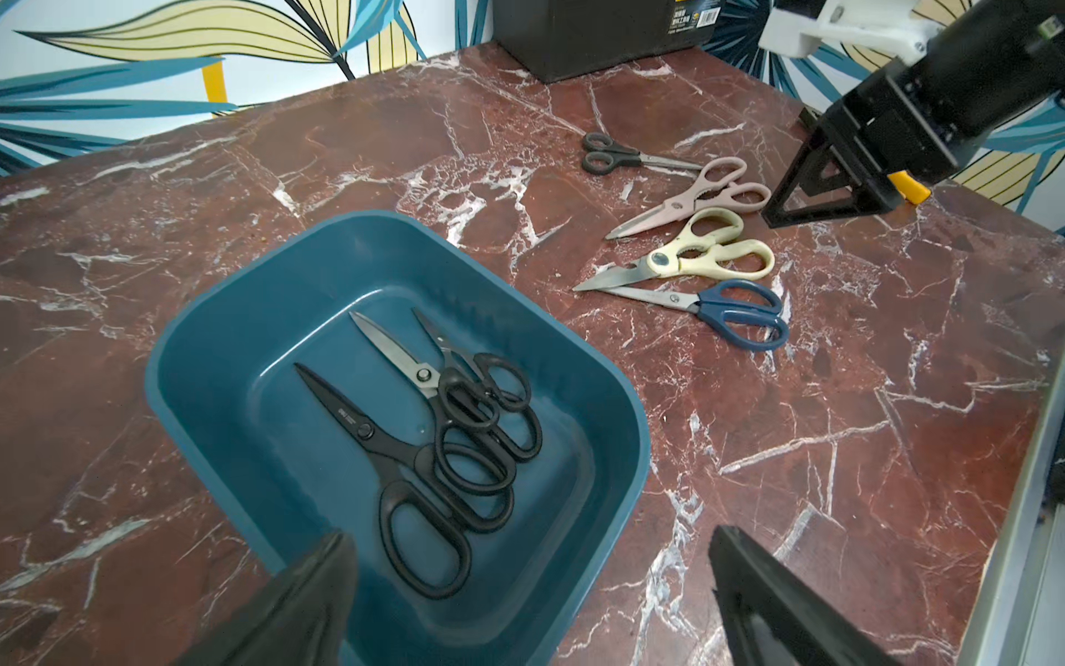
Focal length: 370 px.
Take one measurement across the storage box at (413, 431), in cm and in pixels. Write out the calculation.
Actual size ≈ 24.8 cm
Edge pixels: (269, 253), (570, 625)
Size in the image = √((570 - 269)² + (625 - 253)²) = 479 px
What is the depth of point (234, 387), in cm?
23.5
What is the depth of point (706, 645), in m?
0.198
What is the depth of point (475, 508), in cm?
21.9
